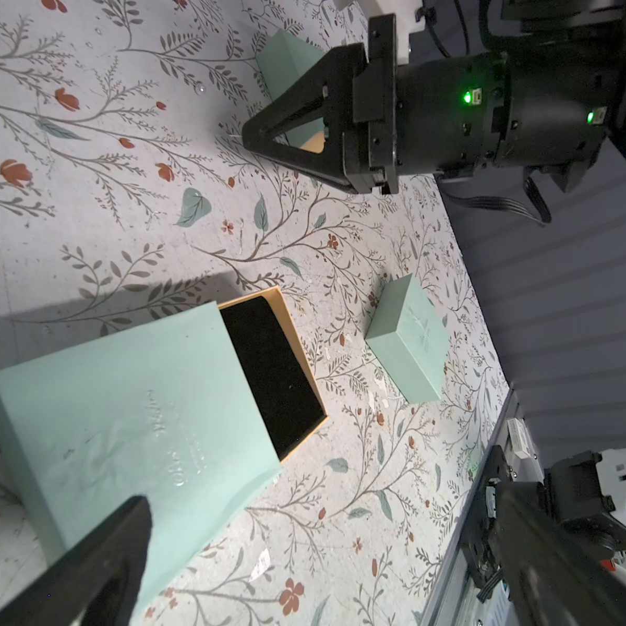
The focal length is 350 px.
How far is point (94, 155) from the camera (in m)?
0.191
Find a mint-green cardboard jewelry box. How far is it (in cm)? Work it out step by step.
Location: (125, 416)
Opposite edges: (92, 341), (183, 568)
Span in the image = √((183 − 92)² + (568 − 341)²) = 245 px
Physical span ≈ 9.0 cm
Depth = focal length × physical span / span in the image = 350 × 9.0 / 245 = 12.9 cm
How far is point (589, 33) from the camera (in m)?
0.167
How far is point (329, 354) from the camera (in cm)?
29.9
